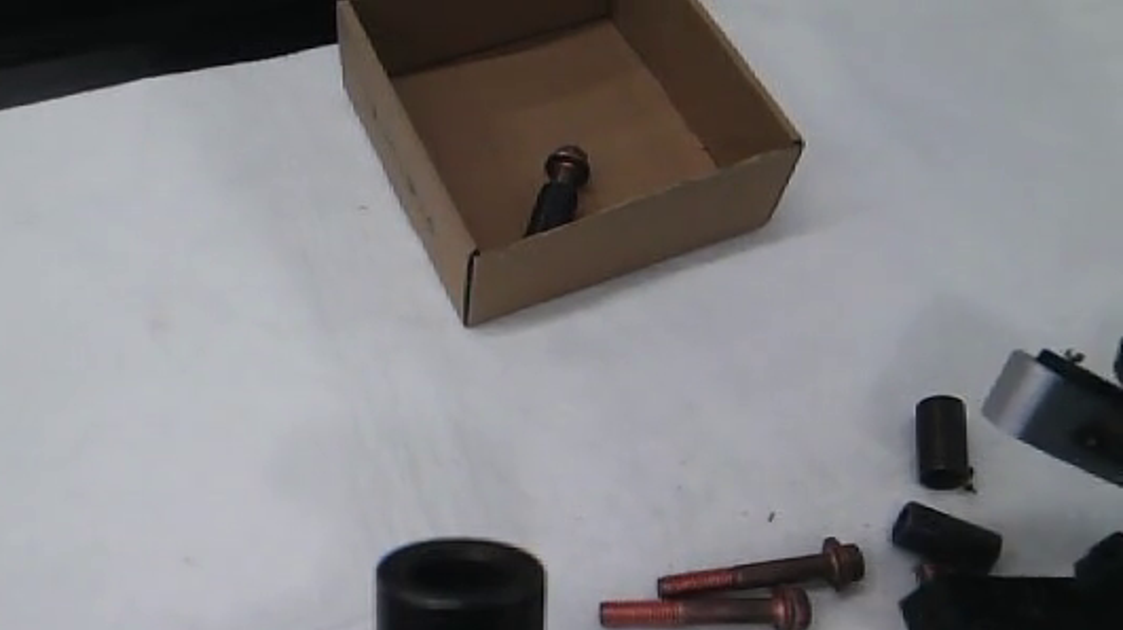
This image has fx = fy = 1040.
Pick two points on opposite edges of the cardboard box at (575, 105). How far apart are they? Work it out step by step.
True size ≈ 15.4 cm
Edge pixels: (385, 170), (735, 51)
Size in pixels = √((735 - 385)² + (170 - 51)²) = 370 px
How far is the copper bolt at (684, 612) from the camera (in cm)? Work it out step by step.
True size ≈ 7.3 cm
Edge pixels: (599, 612), (811, 612)
Size in pixels = 811 - 599 = 212 px
Depth = focal length · true size / size in pixels = 1040 · 7.3 / 212 = 35.8 cm
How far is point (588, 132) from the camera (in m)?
0.478
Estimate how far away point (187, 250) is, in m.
0.442
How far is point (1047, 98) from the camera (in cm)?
49.6
